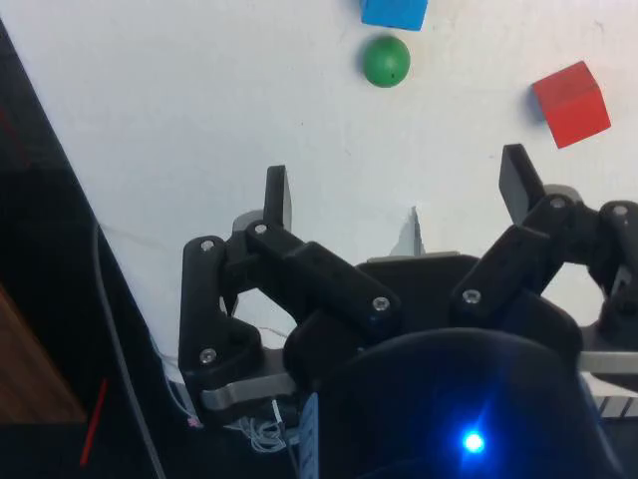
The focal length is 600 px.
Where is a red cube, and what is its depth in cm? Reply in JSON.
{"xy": [570, 97], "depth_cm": 54.5}
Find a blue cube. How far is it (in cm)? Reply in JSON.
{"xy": [395, 14], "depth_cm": 48.0}
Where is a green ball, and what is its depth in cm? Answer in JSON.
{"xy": [386, 55], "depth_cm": 52.8}
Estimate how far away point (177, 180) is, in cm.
67.9
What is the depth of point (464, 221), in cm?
71.5
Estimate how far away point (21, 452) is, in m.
1.156
